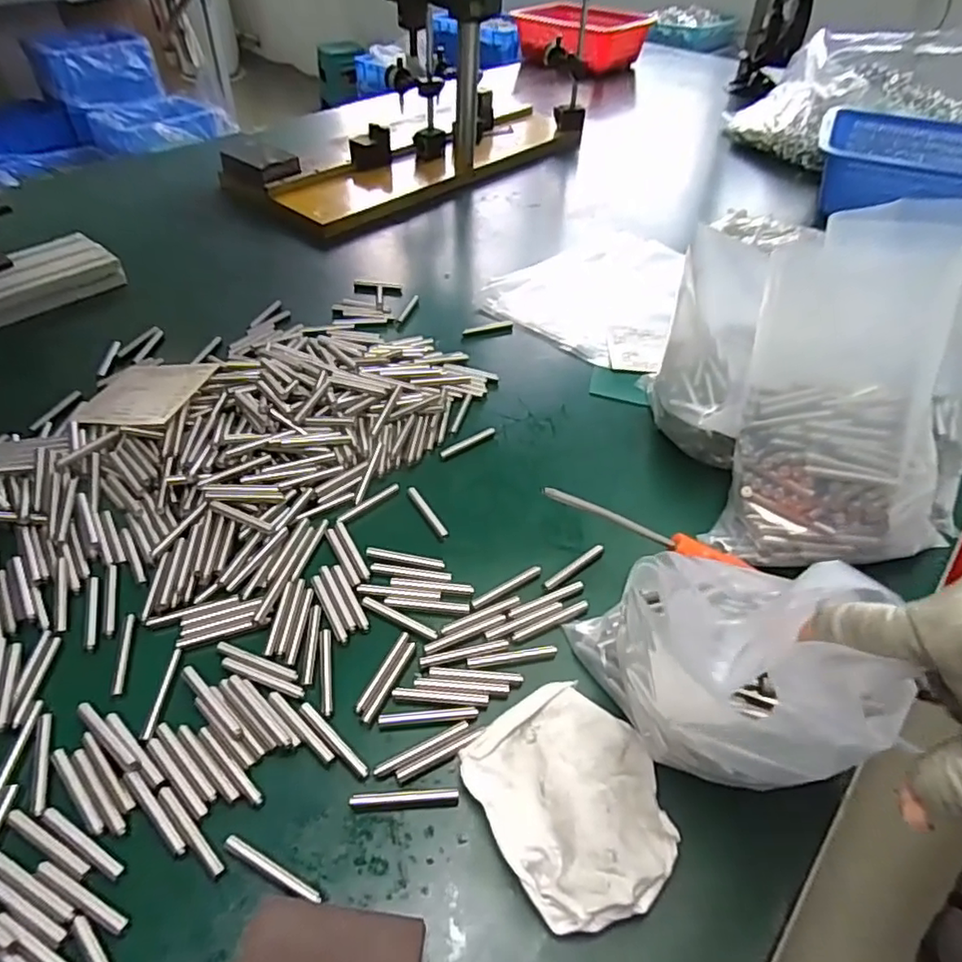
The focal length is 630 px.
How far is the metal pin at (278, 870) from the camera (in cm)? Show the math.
Endpoints: (225, 839), (320, 903)
Real span ≈ 5.8 cm
Apparent span = sqrt((320 - 225)^2 + (903 - 839)^2) = 115 px
Depth = focal length * real span / apparent span = 630 * 5.8 / 115 = 31.8 cm
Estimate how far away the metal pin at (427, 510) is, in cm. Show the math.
Endpoints: (408, 487), (445, 538)
Real span ≈ 5.0 cm
Apparent span = sqrt((445 - 408)^2 + (538 - 487)^2) = 63 px
Depth = focal length * real span / apparent span = 630 * 5.0 / 63 = 50.0 cm
